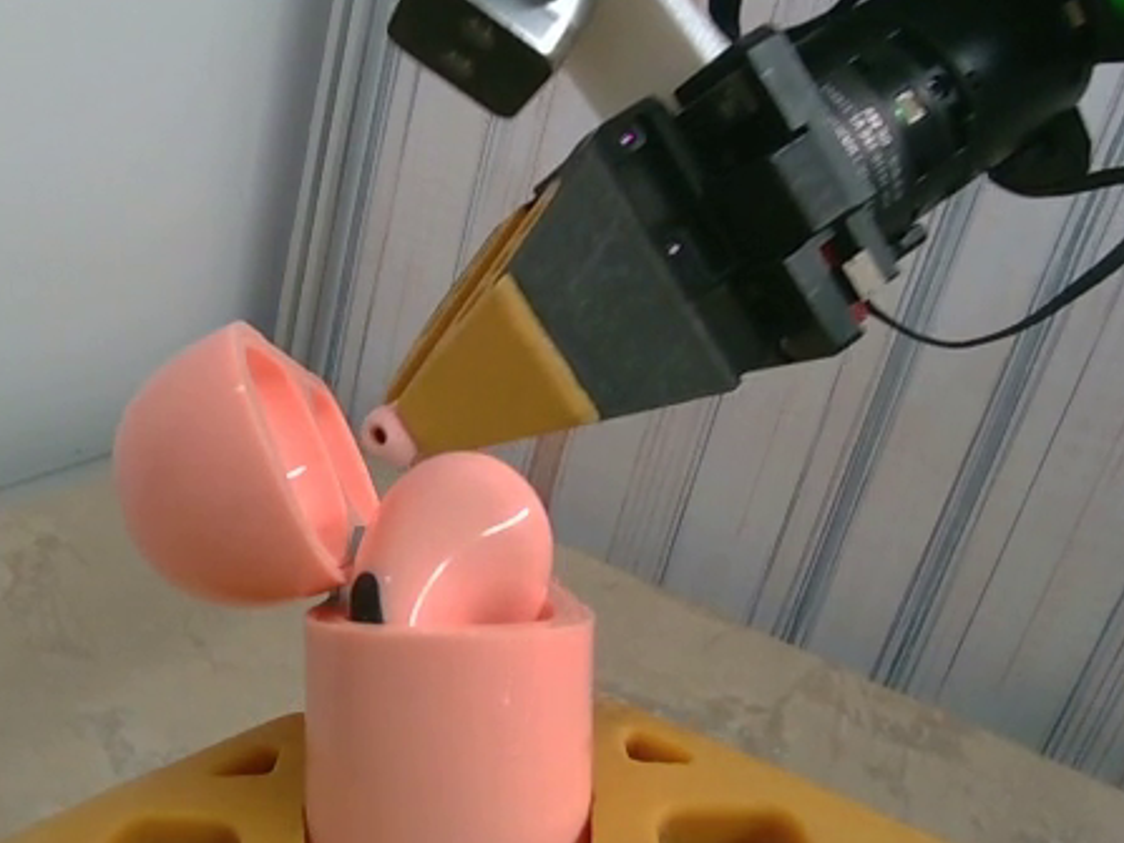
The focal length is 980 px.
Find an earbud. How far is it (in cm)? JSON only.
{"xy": [456, 549], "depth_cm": 7.0}
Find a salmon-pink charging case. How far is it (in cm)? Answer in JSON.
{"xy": [451, 708], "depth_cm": 6.2}
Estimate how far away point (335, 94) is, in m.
0.83
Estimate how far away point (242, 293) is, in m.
0.92
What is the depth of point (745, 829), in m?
0.07
